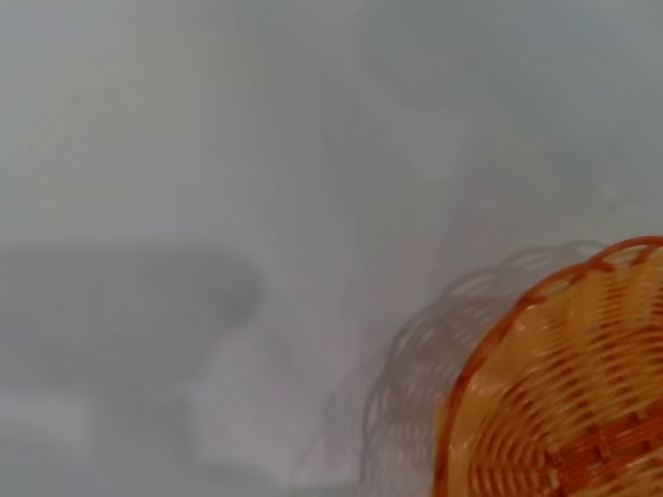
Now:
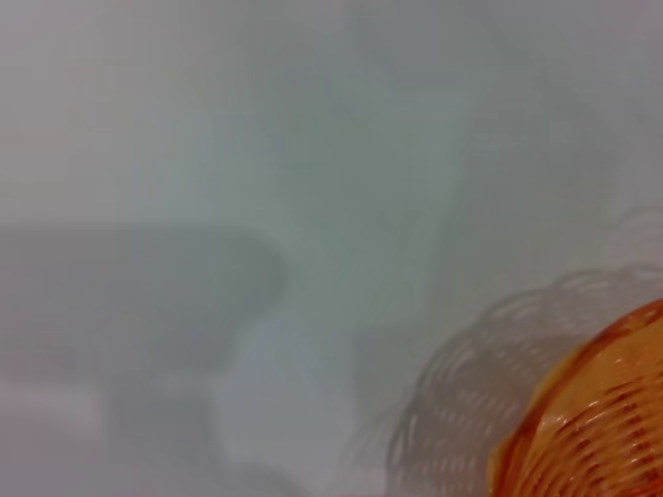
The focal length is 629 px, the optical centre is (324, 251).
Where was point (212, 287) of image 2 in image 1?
[214, 264]
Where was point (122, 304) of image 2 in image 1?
[136, 275]
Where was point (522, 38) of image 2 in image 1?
[495, 61]
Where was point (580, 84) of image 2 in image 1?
[544, 103]
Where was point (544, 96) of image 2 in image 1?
[512, 112]
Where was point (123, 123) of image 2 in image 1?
[143, 120]
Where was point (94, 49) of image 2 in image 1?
[120, 55]
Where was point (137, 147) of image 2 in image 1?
[153, 141]
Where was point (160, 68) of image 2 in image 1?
[176, 74]
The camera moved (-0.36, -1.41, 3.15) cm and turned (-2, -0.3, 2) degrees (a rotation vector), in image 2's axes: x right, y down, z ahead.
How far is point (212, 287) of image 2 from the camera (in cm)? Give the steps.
Match in image 1: (214, 264)
Lens distortion: small
Without the rotation = (214, 264) rotated by (2, 0.3, -2) degrees = (218, 246)
Shift in y = 246 - 287 = -41 px
Pixels from centre = 246 - 251 = -5 px
Depth = (focal length * move down - pixels from centre * move ahead) / shift = (629 * (-1.41) - (-5) * 3.15) / (-41) = (-886.89 - (-15.75)) / (-41) = -871.14 / (-41) = 21.2 cm
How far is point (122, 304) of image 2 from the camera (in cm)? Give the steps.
Match in image 1: (136, 275)
Lens distortion: small
Without the rotation = (136, 275) rotated by (2, 0.3, -2) degrees = (140, 259)
Shift in y = 259 - 304 = -45 px
Pixels from centre = 259 - 251 = 8 px
Depth = (focal length * move down - pixels from centre * move ahead) / shift = (629 * (-1.41) - 8 * 3.15) / (-45) = (-886.89 - 25.2) / (-45) = -912.09 / (-45) = 20.3 cm
